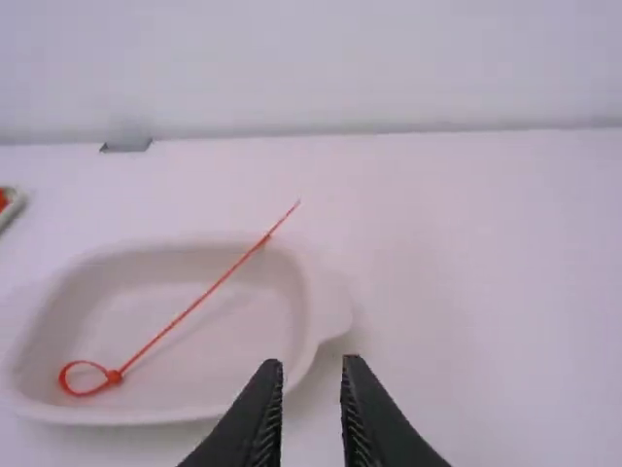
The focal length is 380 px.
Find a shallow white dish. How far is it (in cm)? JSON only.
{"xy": [284, 304], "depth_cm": 30.1}
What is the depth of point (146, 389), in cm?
25.1
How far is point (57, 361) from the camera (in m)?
0.26
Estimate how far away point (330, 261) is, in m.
0.34
